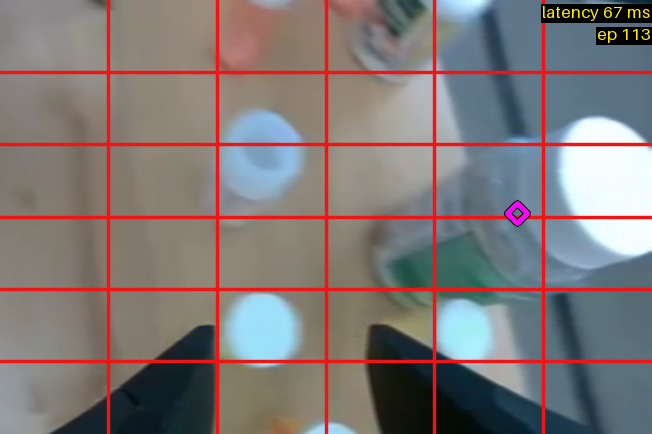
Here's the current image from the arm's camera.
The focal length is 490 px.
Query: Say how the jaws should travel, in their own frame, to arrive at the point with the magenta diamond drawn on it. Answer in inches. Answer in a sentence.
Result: 3.1 in right, 0.6 in up and 2.6 in forward to reach the point with the magenta diamond drawn on it.
